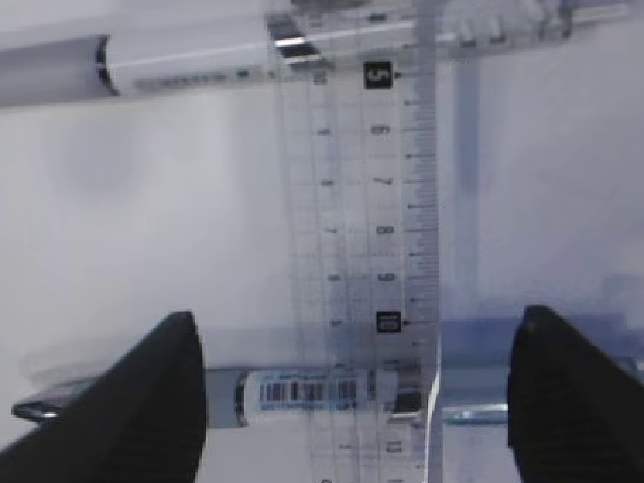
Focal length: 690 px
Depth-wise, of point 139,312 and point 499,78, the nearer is point 499,78.
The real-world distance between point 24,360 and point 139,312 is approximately 3.2 centimeters.
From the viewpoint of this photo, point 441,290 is 15.0 centimeters away.
